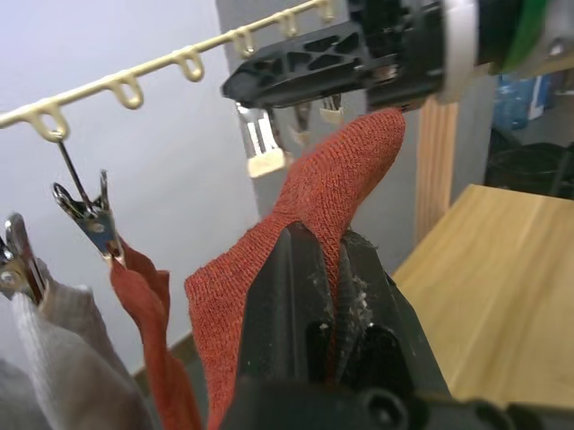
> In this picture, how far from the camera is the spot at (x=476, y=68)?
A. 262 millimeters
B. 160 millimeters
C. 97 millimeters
B.
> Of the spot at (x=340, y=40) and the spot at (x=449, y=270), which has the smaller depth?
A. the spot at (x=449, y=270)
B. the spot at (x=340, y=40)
B.
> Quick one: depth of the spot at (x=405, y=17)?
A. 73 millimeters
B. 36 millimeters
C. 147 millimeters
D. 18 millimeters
C.
